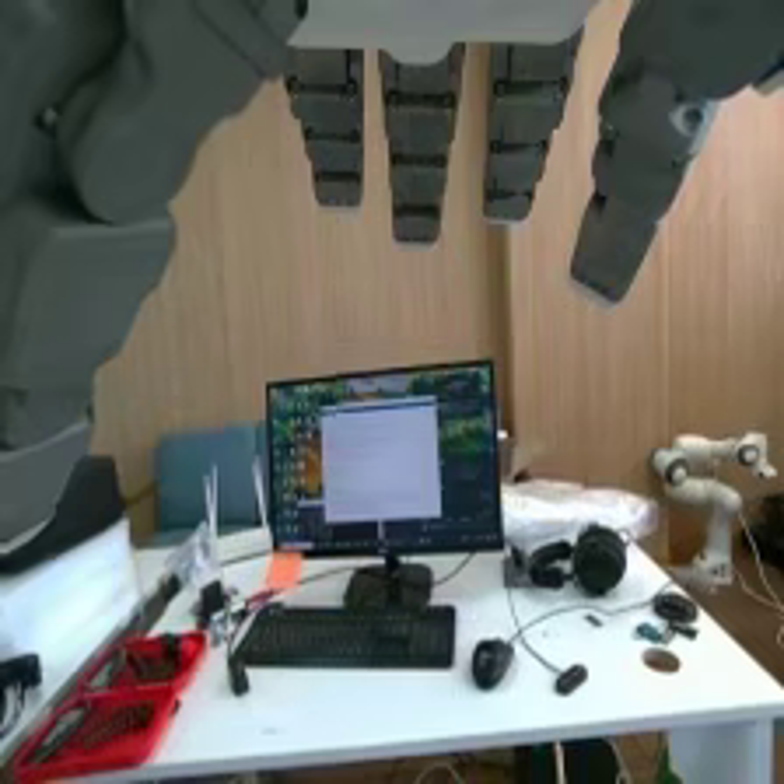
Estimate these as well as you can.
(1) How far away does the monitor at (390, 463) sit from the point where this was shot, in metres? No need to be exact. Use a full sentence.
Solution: The monitor at (390, 463) appears at a camera distance of 1.10 metres.
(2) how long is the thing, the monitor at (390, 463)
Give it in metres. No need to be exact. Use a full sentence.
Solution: Tip to tip, the monitor at (390, 463) measures about 0.53 metres.
